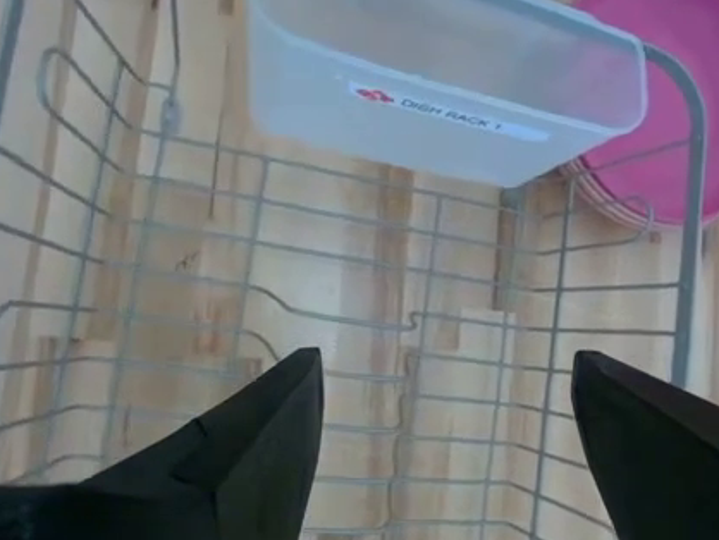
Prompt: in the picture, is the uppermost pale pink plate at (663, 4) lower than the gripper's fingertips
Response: No.

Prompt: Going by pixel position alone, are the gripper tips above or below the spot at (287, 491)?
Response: The gripper tips appear above the spot at (287, 491) in the image.

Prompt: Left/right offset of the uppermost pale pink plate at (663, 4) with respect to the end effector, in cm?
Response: 18.7 cm to the right to line up with the uppermost pale pink plate at (663, 4).

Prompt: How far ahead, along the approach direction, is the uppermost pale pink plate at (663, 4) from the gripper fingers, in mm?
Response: About 373 mm along the axis.

